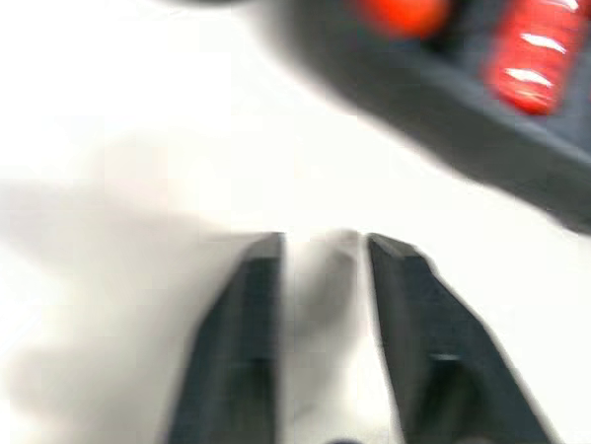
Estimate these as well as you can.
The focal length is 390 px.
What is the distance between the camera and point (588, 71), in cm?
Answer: 12.2 centimetres
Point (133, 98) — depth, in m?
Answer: 0.101 metres
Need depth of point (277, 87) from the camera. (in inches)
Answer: 4.3 inches
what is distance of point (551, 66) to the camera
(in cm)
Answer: 10.2 centimetres
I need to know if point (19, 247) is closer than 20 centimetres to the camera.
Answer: Yep
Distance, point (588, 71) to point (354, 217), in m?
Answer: 0.089 metres
